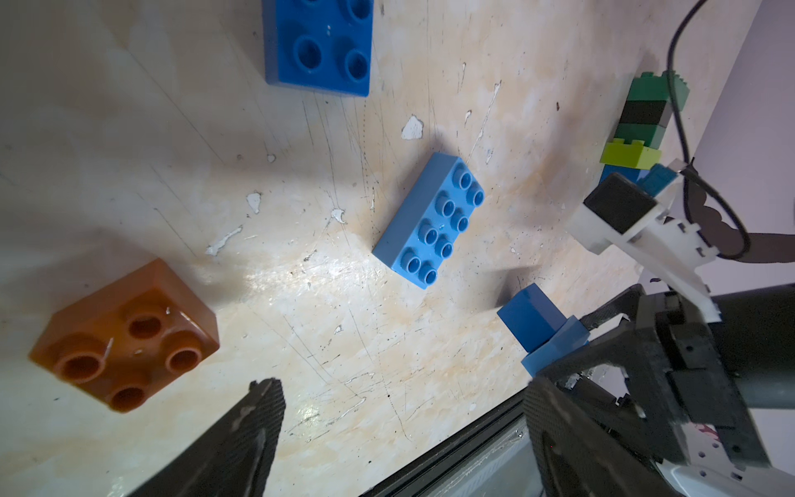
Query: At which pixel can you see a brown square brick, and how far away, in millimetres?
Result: [125, 340], 83 mm
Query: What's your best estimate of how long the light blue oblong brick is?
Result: I'd guess 61 mm.
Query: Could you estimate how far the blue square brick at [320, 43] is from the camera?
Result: That's 83 mm.
